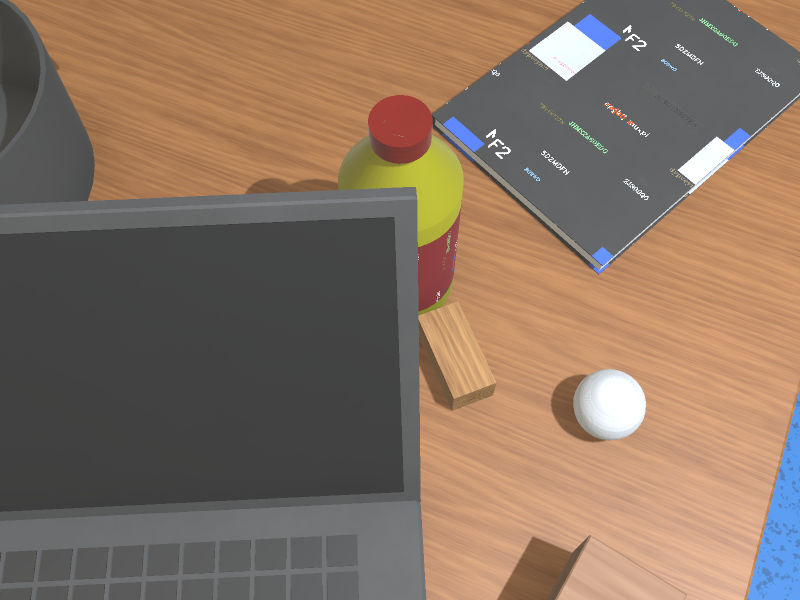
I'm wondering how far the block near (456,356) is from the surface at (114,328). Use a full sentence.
Measured point to point, the surface at (114,328) and the block near (456,356) are 20.1 cm apart.

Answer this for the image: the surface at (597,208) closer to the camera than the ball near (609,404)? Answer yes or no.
no

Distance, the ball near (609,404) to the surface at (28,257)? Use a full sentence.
In the real scene, the ball near (609,404) and the surface at (28,257) are separated by 29.8 cm, point to point.

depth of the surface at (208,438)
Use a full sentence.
The surface at (208,438) is at a depth of 42.9 cm.

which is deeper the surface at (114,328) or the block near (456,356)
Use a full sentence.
Between the block near (456,356) and the surface at (114,328), the one that lies farther from the camera is the block near (456,356).

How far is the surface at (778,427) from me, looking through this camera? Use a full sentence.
The depth of the surface at (778,427) is 50.3 cm.

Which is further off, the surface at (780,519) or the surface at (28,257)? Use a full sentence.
For the surface at (780,519) versus the surface at (28,257), the deeper object is the surface at (780,519).

